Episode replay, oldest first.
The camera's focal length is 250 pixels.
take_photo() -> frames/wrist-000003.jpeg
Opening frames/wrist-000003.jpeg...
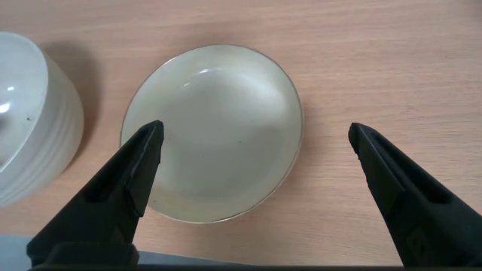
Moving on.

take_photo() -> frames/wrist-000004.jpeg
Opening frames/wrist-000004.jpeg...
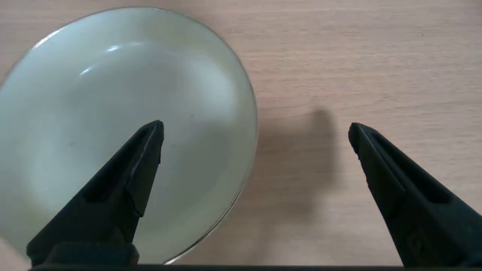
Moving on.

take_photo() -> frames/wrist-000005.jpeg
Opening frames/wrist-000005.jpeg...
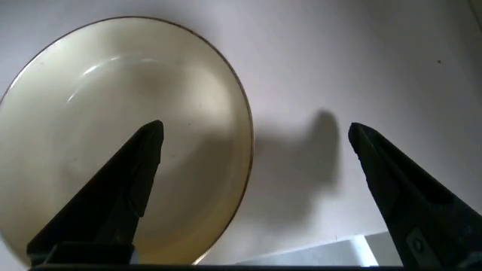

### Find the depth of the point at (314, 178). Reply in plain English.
About 136 mm.

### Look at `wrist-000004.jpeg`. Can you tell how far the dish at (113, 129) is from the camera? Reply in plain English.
147 mm from the camera.

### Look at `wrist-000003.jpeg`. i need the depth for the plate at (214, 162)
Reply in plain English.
Maybe 194 mm.

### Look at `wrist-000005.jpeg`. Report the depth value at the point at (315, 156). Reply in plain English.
Depth: 137 mm.

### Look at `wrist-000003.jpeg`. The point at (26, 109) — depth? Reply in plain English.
I'd estimate 255 mm.

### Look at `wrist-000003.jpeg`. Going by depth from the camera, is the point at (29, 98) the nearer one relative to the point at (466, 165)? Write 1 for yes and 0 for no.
0

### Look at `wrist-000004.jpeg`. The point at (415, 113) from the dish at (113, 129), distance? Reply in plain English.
It comes to 179 mm.

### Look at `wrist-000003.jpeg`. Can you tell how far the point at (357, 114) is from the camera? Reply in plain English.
It's about 190 mm away.

